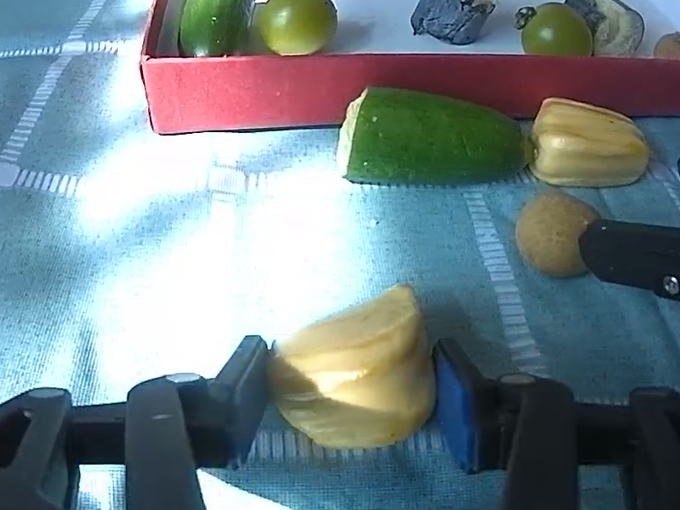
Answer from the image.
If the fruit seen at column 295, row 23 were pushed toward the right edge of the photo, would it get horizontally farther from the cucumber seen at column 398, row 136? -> no
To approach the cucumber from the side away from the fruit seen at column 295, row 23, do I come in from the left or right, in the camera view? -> right
